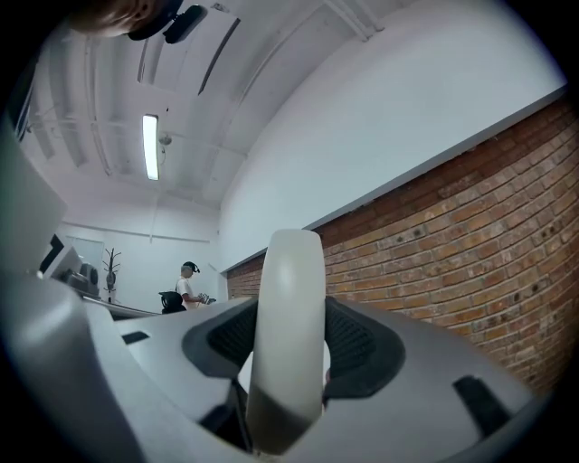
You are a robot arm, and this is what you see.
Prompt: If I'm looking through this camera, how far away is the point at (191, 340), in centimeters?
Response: ~4.2cm

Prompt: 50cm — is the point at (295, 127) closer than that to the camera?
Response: Nope

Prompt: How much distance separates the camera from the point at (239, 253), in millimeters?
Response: ~1765mm

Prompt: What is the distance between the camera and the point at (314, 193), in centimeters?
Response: ~83.0cm

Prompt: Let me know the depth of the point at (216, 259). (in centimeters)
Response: ~290.2cm

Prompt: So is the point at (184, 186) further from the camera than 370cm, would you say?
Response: Nope

